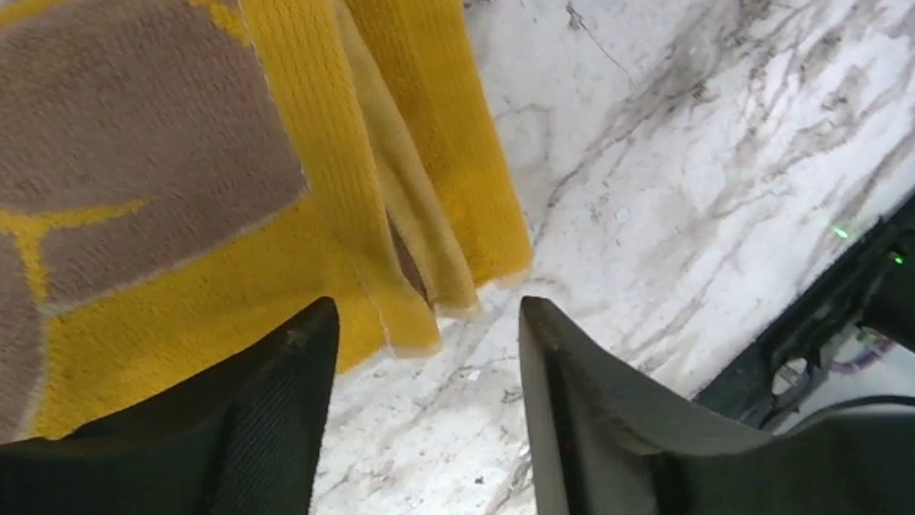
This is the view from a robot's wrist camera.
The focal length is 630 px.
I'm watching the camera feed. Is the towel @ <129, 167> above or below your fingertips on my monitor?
Above.
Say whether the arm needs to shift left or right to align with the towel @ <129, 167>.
Left.
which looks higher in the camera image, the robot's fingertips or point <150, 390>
The robot's fingertips.
